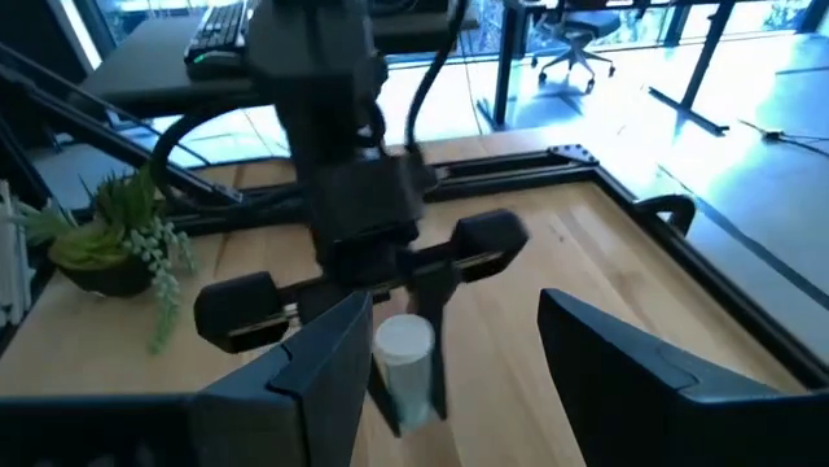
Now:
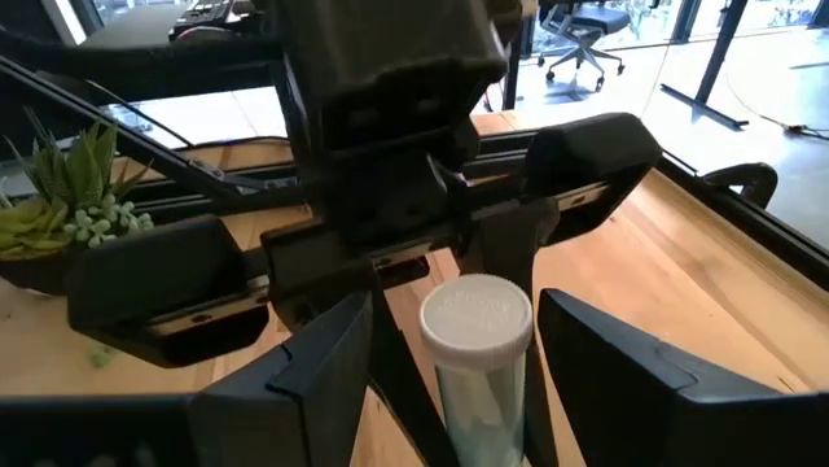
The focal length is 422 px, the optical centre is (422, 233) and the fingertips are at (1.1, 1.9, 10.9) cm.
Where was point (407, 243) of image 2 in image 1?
[377, 285]
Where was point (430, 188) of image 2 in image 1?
[386, 264]
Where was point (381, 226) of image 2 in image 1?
[362, 278]
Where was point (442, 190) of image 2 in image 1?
[393, 264]
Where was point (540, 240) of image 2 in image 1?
[458, 284]
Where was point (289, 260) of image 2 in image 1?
[310, 296]
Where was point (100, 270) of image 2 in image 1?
[209, 304]
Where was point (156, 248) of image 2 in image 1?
[238, 291]
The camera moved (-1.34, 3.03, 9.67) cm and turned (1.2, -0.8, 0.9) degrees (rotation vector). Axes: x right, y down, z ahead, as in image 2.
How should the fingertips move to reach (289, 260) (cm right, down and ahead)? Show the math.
In image 1: (310, 296)
Lens distortion: small
With the camera's turn undone = (310, 296) rotated by (-1.2, 0.8, -0.9) degrees = (317, 307)
Shift in y = 307 - 260 = 47 px
Pixels from centre = 307 - 233 = 74 px
Depth = (focal length * move down - pixels from centre * move ahead) / shift = (422 * 3.03 - 74 * 9.67) / 47 = (1278.66 - 715.58) / 47 = 563.08 / 47 = 12.0 cm
Right of the camera = (x - centre x) * depth / focal length = (289 - 422) * 12.0 / 422 = -3.8 cm
Down from the camera = (y - centre y) * depth / focal length = (260 - 233) * 12.0 / 422 = 0.8 cm
Offset = (right, down, depth) - fingertips = (-3.8, 0.8, 12.0) - (1.1, 1.9, 10.9) = (-4.9, -1.1, 1.1) cm
Between the fingers? maybe
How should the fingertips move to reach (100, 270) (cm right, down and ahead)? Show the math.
In image 1: (209, 304)
Lens distortion: small
With the camera's turn undone = (209, 304) rotated by (-1.2, 0.8, -0.9) degrees = (217, 316)
Shift in x = 217 - 100 = 117 px
Pixels from centre = 217 - 422 = -205 px
Depth = (focal length * move right - pixels from centre * move ahead) / shift = (422 * (-1.34) - (-205) * 9.67) / 117 = (-565.48 - (-1982.35)) / 117 = 1416.87 / 117 = 12.1 cm
Right of the camera ≈ -9.4 cm
Down from the camera ≈ 1.1 cm
Offset = (right, down, depth) - fingertips = (-9.4, 1.1, 12.1) - (1.1, 1.9, 10.9) = (-10.5, -0.8, 1.2) cm
Between the fingers? no
